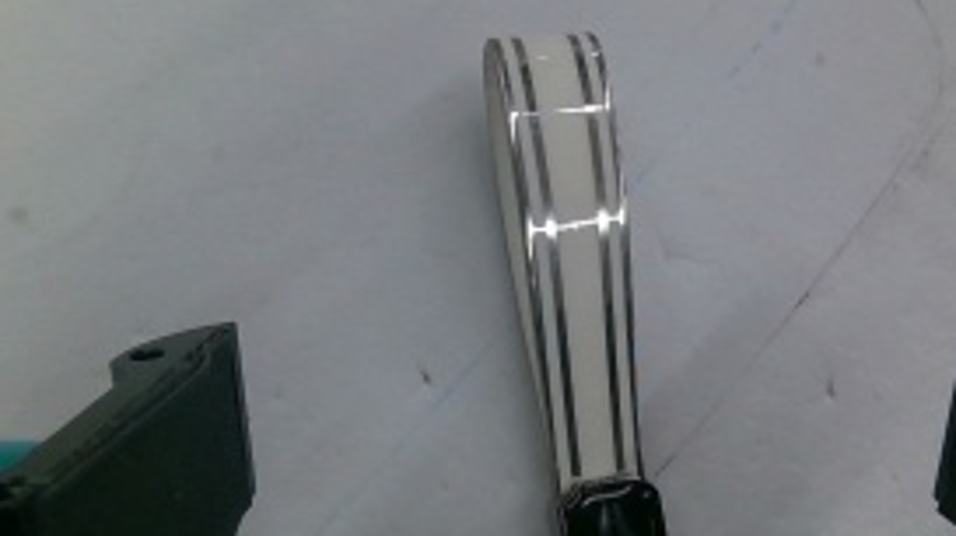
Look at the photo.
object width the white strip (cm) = 1.8
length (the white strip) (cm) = 6.9
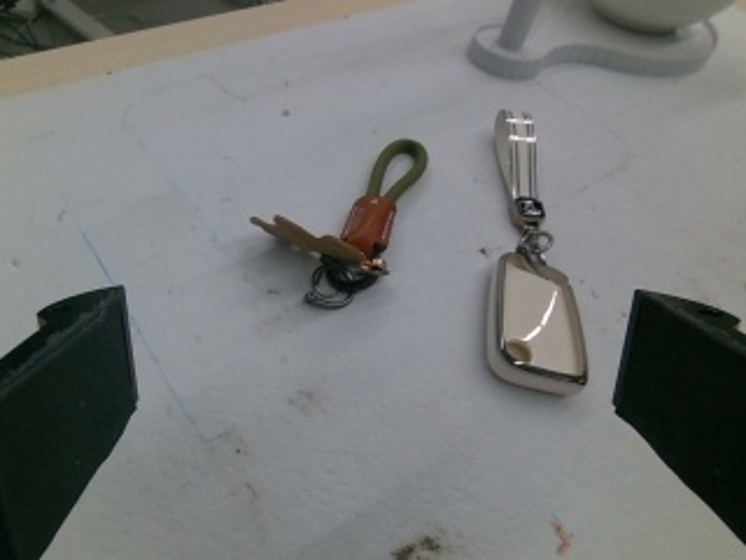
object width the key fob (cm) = 4.1
